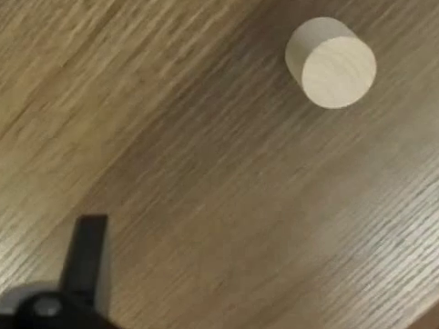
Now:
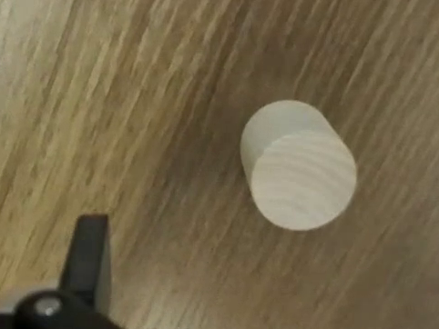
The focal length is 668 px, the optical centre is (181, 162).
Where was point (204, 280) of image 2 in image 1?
[224, 132]
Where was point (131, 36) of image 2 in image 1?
out of view
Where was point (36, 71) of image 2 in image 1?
out of view
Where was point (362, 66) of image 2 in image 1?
[390, 11]
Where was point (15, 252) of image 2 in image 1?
[95, 68]
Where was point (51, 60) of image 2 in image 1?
out of view
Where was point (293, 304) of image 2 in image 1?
[278, 168]
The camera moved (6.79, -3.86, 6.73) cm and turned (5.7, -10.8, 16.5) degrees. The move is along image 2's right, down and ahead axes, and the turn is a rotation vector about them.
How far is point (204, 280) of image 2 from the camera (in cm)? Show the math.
In image 1: (224, 132)
Lens distortion: small
Corrected for the turn = (224, 132) rotated by (-5.7, 10.8, -16.5) degrees = (351, 168)
Shift in x = 351 - 204 = 147 px
Pixels from centre = 351 - 181 = 170 px
Depth = (focal length * move right - pixels from centre * move ahead) / shift = (668 * 6.79 - 170 * 6.73) / 147 = (4535.72 - 1144.1) / 147 = 3391.62 / 147 = 23.1 cm
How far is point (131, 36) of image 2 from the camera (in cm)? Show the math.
In image 1: out of view, so can't triangulate
Depth ≈ 20.3 cm
